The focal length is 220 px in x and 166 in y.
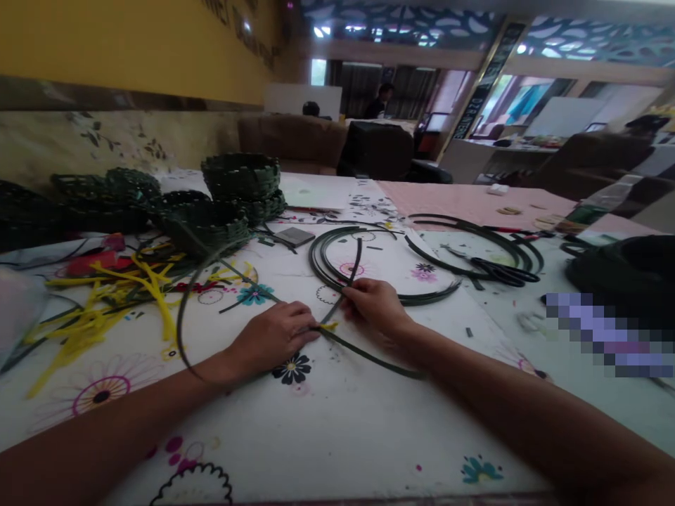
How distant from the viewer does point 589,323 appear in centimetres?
42.8

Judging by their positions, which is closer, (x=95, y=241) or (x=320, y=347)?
(x=320, y=347)

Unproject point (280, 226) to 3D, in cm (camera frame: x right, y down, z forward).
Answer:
(-16.3, -9.8, 60.6)

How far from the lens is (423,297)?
16.38 inches

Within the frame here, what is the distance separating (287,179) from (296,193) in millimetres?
179

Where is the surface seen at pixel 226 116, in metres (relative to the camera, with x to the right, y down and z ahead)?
(-0.804, -1.304, 1.535)

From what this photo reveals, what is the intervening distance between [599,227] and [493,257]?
1.777ft

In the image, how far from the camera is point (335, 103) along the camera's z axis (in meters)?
2.478

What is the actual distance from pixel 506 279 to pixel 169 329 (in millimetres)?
620

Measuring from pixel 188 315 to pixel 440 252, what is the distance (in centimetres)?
57.5

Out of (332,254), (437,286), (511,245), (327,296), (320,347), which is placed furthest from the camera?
(511,245)

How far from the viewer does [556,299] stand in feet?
1.539

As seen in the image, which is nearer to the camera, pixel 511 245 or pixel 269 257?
pixel 269 257

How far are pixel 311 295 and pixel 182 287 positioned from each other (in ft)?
0.766

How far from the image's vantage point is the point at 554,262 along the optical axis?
60.3 cm

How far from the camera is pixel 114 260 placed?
1.320 ft

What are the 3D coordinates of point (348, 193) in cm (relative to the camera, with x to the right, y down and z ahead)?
(3.9, -31.5, 89.4)

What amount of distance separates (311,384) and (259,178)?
1.715 feet

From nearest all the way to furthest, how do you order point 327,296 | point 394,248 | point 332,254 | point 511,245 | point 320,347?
point 320,347
point 327,296
point 332,254
point 394,248
point 511,245

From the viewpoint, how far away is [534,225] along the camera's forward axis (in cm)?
81.2

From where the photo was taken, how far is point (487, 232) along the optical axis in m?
0.706

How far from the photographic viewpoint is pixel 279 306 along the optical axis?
304 mm

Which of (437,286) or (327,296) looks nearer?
(327,296)
